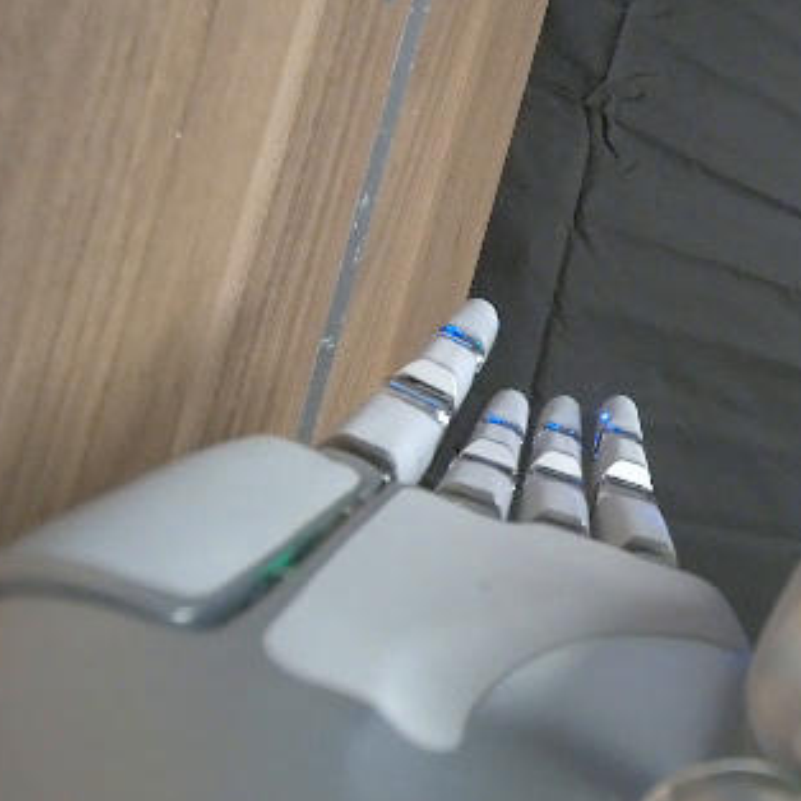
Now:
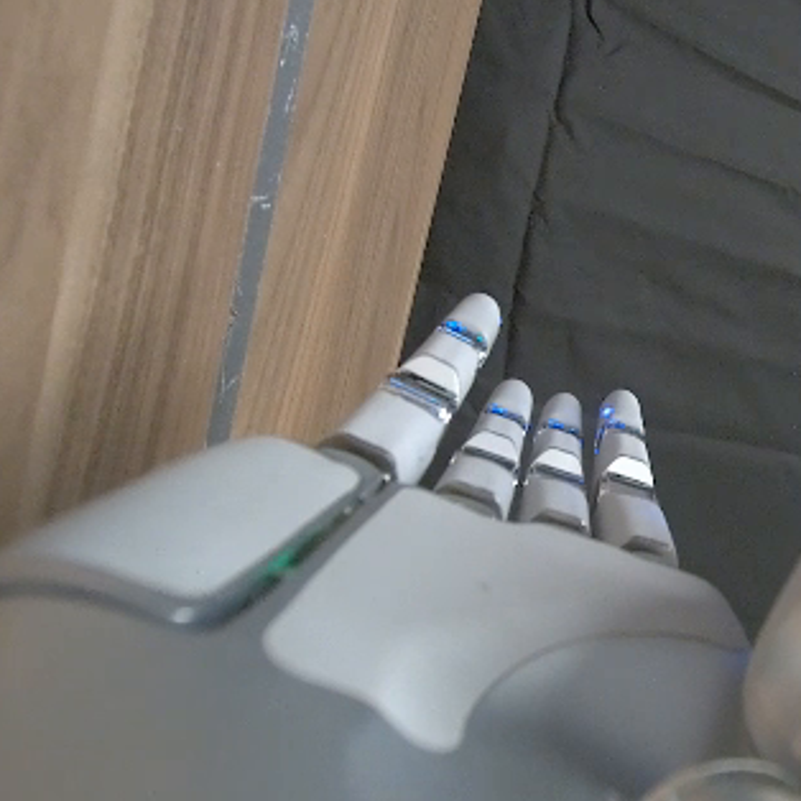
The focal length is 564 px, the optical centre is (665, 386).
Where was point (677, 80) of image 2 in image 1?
[686, 193]
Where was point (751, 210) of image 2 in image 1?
[756, 308]
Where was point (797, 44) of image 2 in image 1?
[795, 160]
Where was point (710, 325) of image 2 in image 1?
[719, 416]
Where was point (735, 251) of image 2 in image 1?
[743, 346]
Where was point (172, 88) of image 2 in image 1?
[273, 262]
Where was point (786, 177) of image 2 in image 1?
[789, 277]
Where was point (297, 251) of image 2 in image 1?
[350, 376]
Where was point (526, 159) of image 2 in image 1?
[547, 266]
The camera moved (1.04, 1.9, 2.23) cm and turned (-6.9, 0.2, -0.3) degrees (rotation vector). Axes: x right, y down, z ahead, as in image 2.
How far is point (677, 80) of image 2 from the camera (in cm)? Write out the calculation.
Match in image 1: (686, 193)
Lens distortion: small, but non-square pixels can throw off triangulation
Depth by eye ≈ 61.2 cm
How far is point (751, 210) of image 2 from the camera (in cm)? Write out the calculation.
Match in image 1: (756, 308)
Lens distortion: small, but non-square pixels can throw off triangulation
Depth by eye ≈ 66.1 cm
